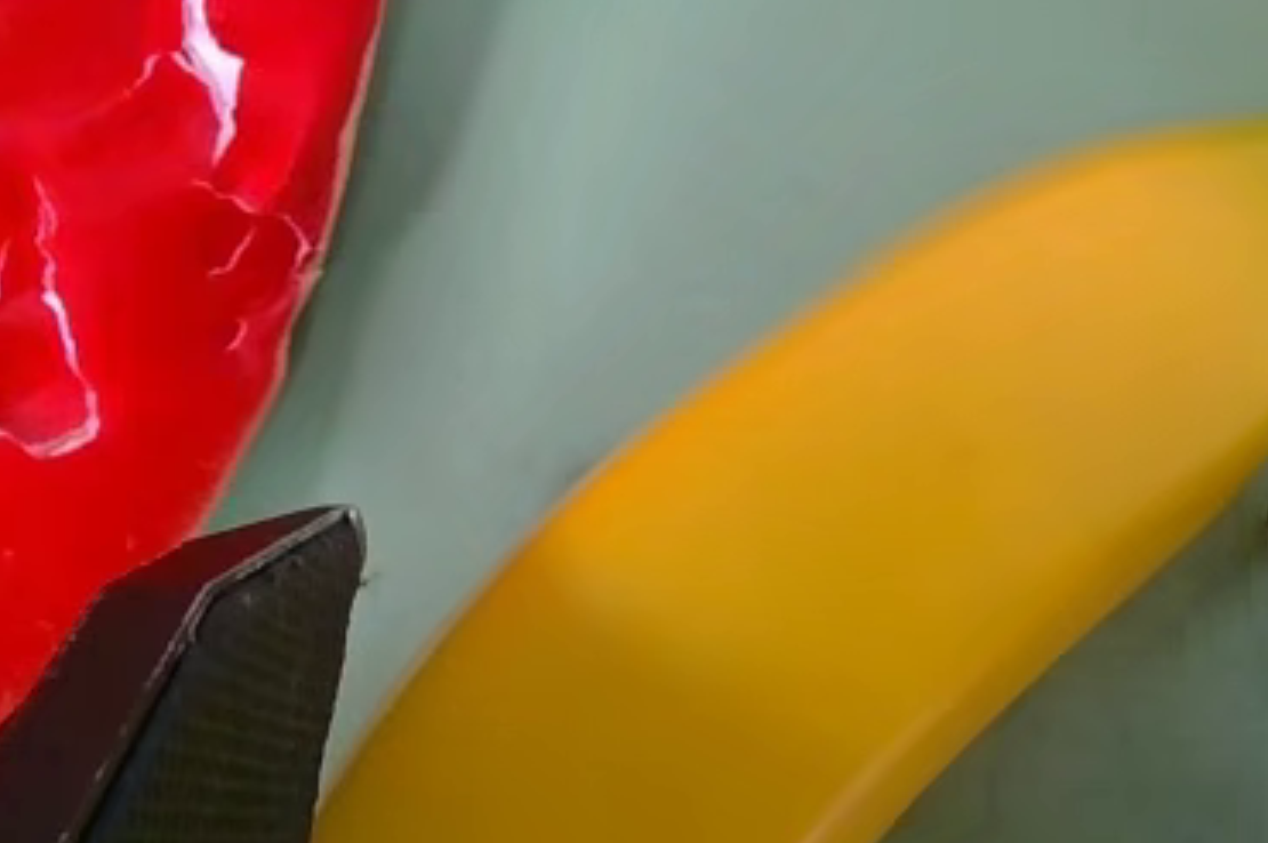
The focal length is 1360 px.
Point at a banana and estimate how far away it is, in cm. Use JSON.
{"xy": [625, 779], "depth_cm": 9.2}
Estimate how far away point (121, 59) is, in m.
0.113
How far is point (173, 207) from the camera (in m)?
0.115
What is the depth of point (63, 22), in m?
0.111
